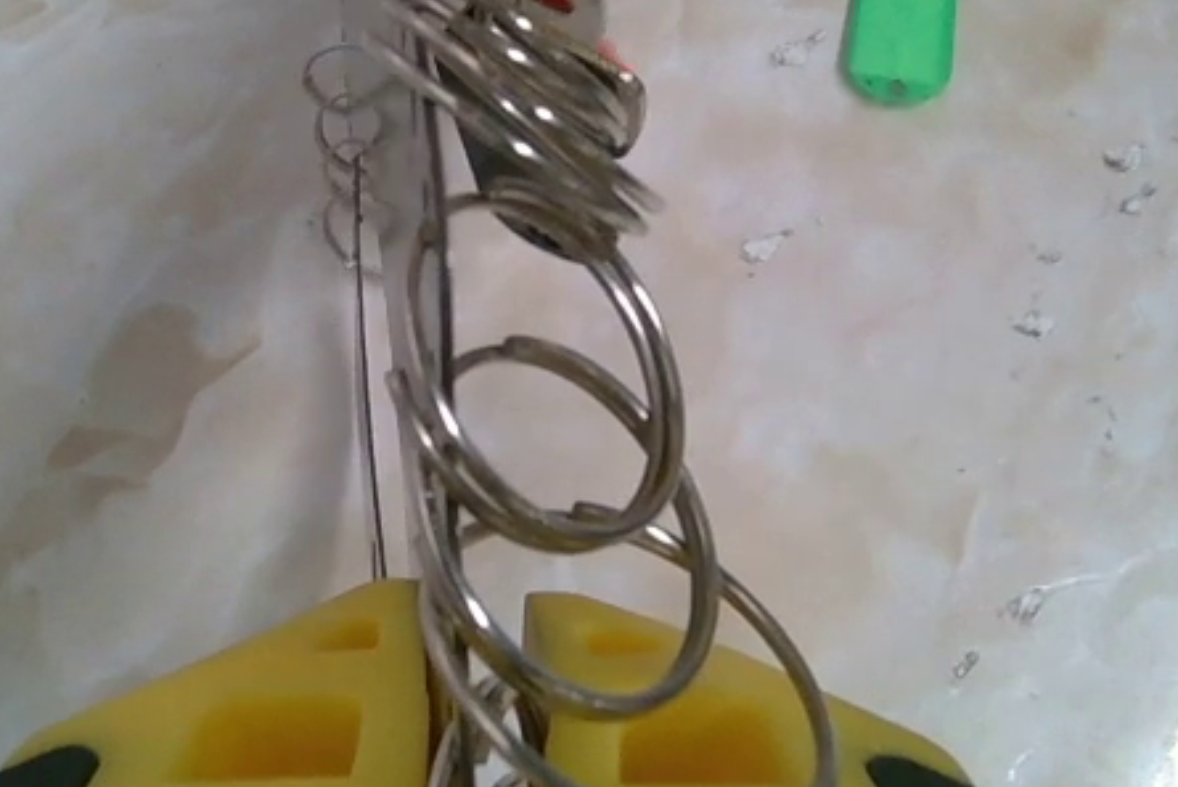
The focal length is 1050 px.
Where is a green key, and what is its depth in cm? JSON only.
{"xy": [898, 49], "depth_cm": 23.1}
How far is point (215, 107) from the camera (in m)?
0.240
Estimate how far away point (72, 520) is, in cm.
19.7
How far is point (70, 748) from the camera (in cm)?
6.5
